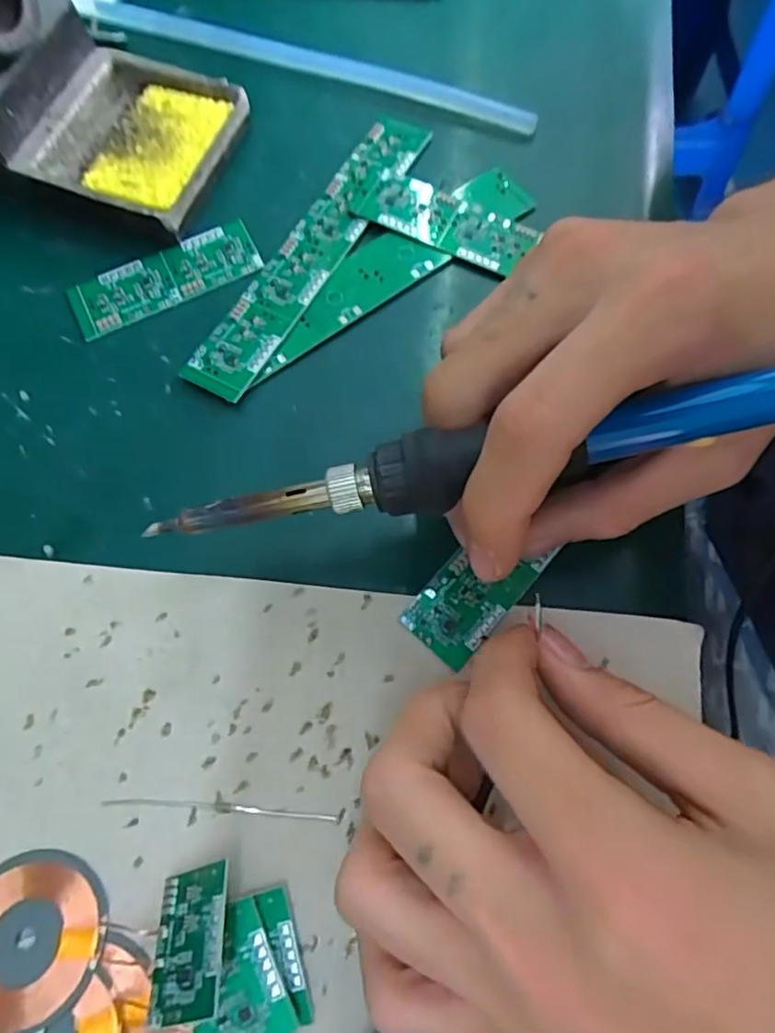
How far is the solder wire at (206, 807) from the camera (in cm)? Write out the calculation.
Edges: (107, 800), (341, 818)
Physical size ~ 6.8 cm
Apparent size = sqrt((341 - 107)**2 + (818 - 800)**2) = 235 px
Focal length ~ 630 px
Distance = focal length * physical size / apparent size = 630 * 6.8 / 235 = 18.2 cm
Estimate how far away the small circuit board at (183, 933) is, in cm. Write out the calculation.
Edges: (194, 869), (182, 1027)
Physical size ~ 4.1 cm
Apparent size = sqrt((194 - 182)**2 + (1027 - 869)**2) = 158 px
Distance = focal length * physical size / apparent size = 630 * 4.1 / 158 = 16.3 cm
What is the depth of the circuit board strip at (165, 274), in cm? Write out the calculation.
Edges: (75, 316), (253, 242)
Physical size ~ 7.4 cm
Apparent size = sqrt((253 - 75)**2 + (316 - 242)**2) = 193 px
Distance = focal length * physical size / apparent size = 630 * 7.4 / 193 = 24.2 cm
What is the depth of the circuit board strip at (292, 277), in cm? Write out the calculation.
Edges: (413, 127), (205, 390)
Physical size ~ 13.0 cm
Apparent size = sqrt((413 - 205)**2 + (390 - 127)**2) = 335 px
Distance = focal length * physical size / apparent size = 630 * 13.0 / 335 = 24.4 cm
